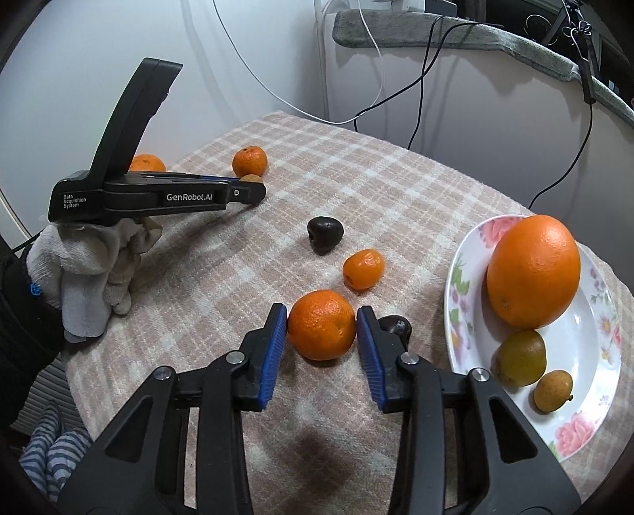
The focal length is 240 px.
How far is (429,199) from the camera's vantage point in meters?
0.209

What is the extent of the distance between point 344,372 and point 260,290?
3.07 inches

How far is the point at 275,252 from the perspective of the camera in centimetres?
18.4

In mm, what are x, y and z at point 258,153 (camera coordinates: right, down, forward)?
(-64, -103, 240)

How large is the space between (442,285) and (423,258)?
2.5cm

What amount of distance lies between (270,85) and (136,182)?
14.85 inches

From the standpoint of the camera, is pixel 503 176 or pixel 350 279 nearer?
pixel 350 279

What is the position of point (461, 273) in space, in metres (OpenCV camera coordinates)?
(0.082, 0.013, 0.123)

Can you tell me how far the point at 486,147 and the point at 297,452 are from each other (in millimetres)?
457

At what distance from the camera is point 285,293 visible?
0.527ft

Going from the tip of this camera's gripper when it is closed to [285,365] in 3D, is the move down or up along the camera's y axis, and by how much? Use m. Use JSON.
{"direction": "down", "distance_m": 0.029}

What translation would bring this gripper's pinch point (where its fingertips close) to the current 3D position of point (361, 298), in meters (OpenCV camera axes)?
(0.027, -0.006, 0.025)

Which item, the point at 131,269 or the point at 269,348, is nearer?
the point at 269,348

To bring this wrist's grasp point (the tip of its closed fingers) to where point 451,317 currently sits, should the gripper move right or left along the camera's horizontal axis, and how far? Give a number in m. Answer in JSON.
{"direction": "right", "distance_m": 0.065}

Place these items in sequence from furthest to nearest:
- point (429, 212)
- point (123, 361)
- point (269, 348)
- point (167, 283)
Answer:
point (429, 212) → point (167, 283) → point (123, 361) → point (269, 348)

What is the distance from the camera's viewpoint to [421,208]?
0.202 metres

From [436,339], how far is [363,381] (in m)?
0.052

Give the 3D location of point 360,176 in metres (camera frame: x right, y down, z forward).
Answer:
(0.041, -0.074, 0.234)

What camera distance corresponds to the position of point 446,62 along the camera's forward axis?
0.260 m

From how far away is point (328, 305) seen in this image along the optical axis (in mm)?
117

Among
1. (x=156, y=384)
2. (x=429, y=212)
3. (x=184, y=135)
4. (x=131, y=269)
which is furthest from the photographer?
(x=184, y=135)

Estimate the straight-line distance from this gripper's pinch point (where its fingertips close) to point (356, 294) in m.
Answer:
0.037

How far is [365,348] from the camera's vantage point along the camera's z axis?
95 millimetres

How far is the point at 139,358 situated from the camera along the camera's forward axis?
127 millimetres

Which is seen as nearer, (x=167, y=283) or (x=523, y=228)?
(x=523, y=228)

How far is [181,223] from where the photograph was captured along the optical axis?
21.4 centimetres

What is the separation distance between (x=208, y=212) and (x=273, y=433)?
199 millimetres
